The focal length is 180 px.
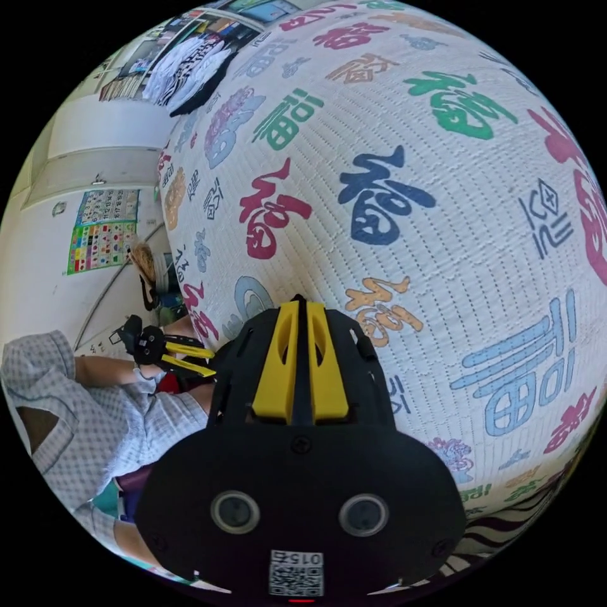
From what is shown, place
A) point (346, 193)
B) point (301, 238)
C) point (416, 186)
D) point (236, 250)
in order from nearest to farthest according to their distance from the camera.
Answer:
point (416, 186)
point (346, 193)
point (301, 238)
point (236, 250)

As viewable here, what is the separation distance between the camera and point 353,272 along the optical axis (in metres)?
0.14

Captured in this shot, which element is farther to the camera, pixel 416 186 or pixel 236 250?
pixel 236 250

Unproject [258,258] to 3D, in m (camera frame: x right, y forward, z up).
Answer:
(-0.052, 0.204, 0.058)

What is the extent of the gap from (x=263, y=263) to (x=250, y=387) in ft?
0.53

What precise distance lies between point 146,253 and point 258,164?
112.0cm

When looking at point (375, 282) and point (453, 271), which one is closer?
point (453, 271)

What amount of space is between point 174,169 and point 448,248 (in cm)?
65.0

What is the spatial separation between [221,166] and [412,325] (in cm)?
33.3

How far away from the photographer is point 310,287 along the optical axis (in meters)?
0.17

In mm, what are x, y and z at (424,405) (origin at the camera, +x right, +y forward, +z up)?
(115, 128, -92)

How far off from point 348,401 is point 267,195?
0.20 m

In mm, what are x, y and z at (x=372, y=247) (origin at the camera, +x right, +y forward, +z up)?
(56, 129, 47)

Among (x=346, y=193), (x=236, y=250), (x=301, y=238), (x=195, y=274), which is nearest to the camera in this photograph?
(x=346, y=193)

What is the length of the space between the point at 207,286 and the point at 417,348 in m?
0.34

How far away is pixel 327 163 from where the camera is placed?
0.421 ft

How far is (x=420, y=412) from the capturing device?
131 mm

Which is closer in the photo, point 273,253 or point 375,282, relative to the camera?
point 375,282

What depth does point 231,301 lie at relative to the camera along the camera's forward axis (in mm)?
262

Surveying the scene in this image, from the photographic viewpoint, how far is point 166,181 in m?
0.38

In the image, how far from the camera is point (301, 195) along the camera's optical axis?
0.15 meters

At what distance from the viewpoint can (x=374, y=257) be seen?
13.0 centimetres

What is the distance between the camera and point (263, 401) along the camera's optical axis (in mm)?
61
